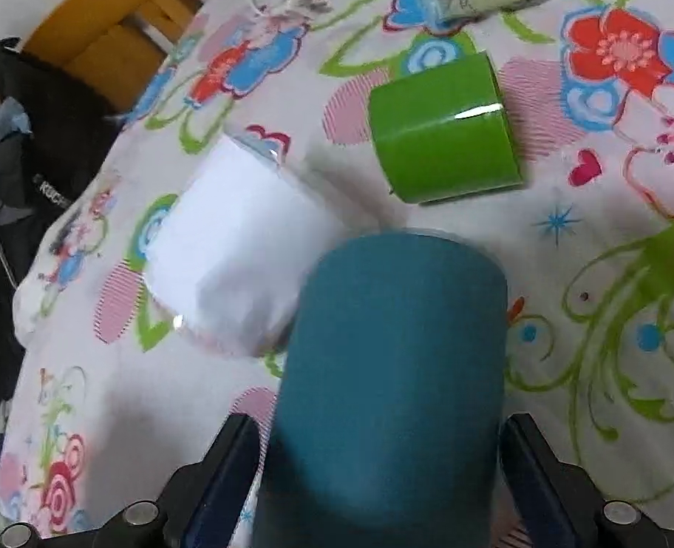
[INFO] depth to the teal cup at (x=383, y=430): 94 millimeters
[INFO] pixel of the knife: Knife not visible
